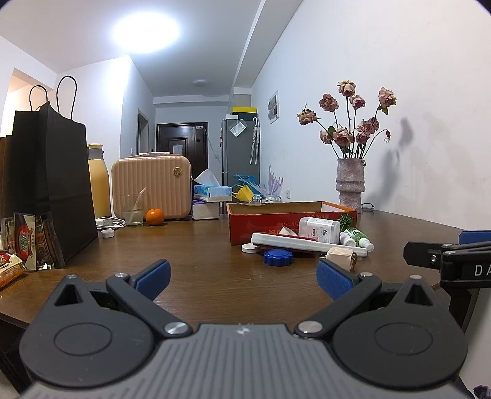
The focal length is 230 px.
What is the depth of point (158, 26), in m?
1.944
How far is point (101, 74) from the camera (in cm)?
241.4
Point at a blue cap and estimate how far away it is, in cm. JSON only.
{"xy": [275, 257], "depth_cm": 39.0}
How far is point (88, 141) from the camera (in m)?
2.486
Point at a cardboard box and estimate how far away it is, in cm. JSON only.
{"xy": [248, 219], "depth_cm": 51.1}
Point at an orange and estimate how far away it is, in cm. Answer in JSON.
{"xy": [154, 218], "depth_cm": 70.9}
